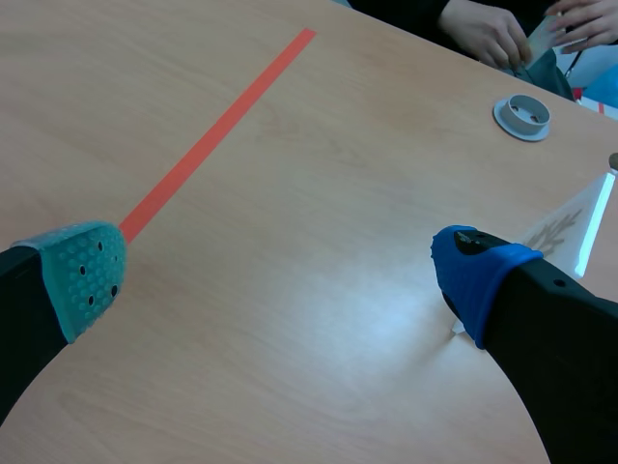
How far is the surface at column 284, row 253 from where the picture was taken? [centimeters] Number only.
36.5
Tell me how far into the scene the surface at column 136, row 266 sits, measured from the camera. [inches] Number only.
13.2
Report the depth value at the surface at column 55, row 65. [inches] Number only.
17.4
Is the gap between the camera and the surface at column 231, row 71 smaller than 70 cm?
Yes.
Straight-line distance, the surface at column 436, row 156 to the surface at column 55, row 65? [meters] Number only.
0.470
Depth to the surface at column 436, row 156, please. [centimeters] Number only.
46.2
